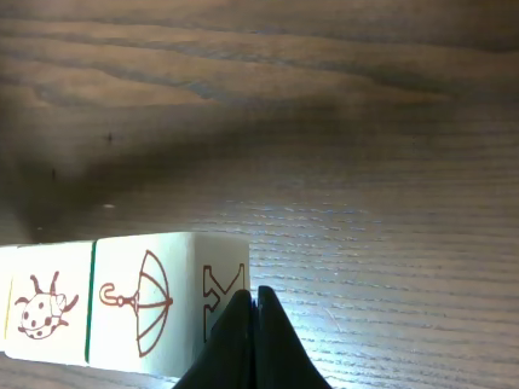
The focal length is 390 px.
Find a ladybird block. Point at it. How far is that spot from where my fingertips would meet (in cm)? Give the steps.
Where the fingertips would meet: at (241, 322), depth ≈ 9.5 cm
Ladybird block: at (50, 277), depth ≈ 10.2 cm
Forward = object depth - fingertip depth = 10.2 - 9.5 = 0.7 cm
Right of the fingertips ≈ -5.0 cm
Down from the fingertips ≈ -0.9 cm
Distance = √(forward² + right² + down²) = √(0.7² + (-5.0)² + (-0.9)²) = 5.1 cm
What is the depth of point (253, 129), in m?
0.185
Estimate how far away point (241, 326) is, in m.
0.075
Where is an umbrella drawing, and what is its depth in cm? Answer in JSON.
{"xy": [150, 302], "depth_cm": 8.5}
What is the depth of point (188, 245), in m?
0.088
